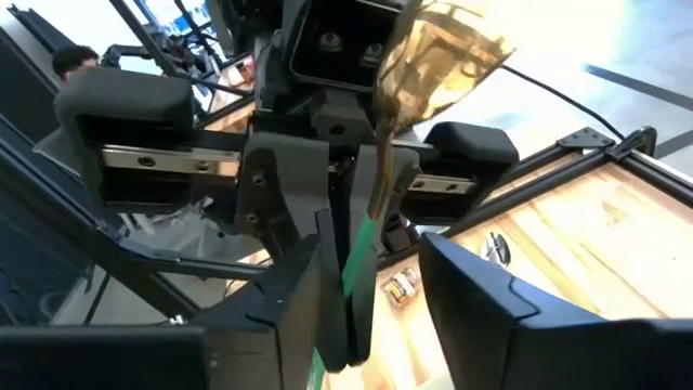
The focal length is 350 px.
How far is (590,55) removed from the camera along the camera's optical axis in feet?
7.347

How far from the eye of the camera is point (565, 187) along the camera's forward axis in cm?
56.4

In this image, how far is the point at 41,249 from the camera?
2546mm

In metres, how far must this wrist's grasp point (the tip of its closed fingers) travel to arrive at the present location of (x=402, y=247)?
0.485

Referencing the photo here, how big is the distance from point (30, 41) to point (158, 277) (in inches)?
156.66

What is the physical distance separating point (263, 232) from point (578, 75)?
2595 mm

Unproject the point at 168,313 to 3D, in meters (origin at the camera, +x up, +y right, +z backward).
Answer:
(-0.190, -0.275, -0.547)

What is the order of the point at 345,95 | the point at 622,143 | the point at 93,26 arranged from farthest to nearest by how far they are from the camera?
the point at 93,26, the point at 622,143, the point at 345,95

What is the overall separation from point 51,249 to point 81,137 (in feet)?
10.803

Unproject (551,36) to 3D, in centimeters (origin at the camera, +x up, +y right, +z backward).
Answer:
(117.8, 157.2, -263.6)

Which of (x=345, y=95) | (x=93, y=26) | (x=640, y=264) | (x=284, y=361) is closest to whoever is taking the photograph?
(x=284, y=361)

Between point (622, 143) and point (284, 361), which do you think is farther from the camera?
point (622, 143)

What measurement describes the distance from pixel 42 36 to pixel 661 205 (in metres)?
4.378

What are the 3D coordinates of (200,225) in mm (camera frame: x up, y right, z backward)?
(-208, -879, -2154)

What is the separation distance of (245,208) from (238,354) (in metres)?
0.103

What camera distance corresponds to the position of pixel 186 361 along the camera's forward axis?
0.035 meters

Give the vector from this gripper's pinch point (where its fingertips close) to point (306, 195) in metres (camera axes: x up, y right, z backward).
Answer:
(0.017, -0.024, -0.019)

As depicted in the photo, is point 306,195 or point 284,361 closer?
point 284,361

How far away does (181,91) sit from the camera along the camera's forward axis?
0.402 feet

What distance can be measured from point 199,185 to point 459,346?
0.116 metres

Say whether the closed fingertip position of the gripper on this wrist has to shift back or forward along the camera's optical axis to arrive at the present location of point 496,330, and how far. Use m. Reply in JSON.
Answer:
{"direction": "back", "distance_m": 0.045}

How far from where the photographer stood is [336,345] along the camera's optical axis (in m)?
0.110

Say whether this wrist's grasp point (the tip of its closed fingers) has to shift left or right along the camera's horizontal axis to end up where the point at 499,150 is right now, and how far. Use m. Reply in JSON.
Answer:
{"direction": "right", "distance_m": 0.061}

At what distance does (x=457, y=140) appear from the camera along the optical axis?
16.0 centimetres

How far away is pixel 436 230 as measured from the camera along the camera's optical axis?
578 mm

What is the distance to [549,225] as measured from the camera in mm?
525

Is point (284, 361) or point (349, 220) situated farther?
point (349, 220)
